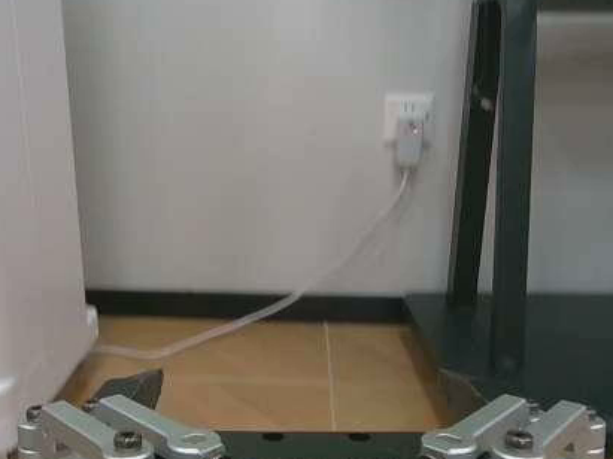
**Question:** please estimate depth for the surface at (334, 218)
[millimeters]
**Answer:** 1100 mm

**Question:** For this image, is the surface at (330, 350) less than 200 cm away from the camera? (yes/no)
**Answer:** Yes

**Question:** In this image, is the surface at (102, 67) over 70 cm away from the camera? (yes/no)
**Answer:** Yes

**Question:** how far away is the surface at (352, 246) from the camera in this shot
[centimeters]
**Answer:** 111 cm

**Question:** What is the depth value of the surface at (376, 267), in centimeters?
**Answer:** 112 cm

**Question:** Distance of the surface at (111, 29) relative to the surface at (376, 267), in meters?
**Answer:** 0.65 m

